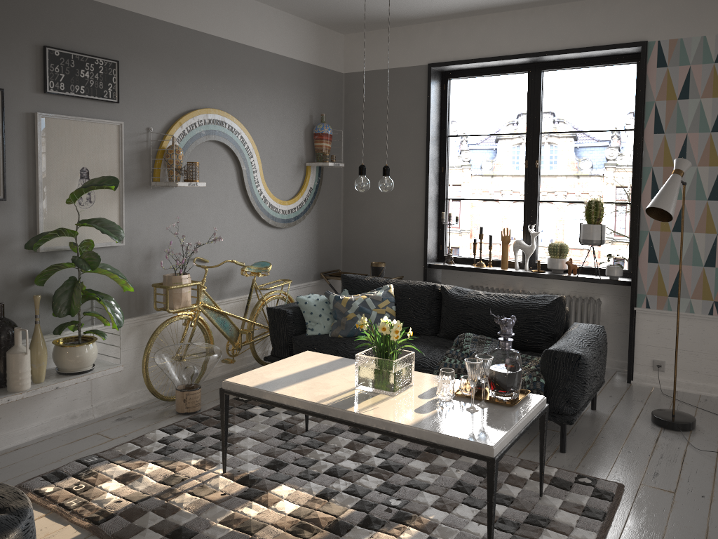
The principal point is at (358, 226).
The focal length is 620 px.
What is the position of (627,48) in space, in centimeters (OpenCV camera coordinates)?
(206, -137, 474)

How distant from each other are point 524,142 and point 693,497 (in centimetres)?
3488

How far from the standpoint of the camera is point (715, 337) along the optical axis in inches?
179

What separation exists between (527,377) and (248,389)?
5.24ft

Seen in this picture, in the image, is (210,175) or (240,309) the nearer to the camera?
(210,175)

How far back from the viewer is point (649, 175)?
473cm

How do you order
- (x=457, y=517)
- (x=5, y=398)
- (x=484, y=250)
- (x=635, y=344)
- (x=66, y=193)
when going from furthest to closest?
(x=484, y=250)
(x=635, y=344)
(x=66, y=193)
(x=5, y=398)
(x=457, y=517)

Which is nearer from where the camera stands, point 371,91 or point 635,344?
point 635,344

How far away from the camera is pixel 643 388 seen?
471cm

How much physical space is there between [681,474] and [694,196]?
214cm

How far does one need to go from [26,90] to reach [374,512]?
2928mm

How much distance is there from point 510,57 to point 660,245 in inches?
76.1

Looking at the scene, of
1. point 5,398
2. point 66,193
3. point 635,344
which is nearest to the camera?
point 5,398

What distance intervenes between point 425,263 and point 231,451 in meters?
2.81

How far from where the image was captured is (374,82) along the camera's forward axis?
19.7 feet

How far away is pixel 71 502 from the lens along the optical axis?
287 centimetres

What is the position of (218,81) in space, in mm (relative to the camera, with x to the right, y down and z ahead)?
(-1077, -1118, 4753)

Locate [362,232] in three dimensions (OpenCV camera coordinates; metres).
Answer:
(0.04, 0.06, 6.14)

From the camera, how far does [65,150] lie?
12.1 feet

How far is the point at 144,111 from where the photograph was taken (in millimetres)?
4196

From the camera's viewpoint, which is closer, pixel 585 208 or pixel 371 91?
pixel 585 208

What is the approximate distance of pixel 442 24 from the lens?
5.58m

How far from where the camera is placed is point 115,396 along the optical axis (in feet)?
13.5
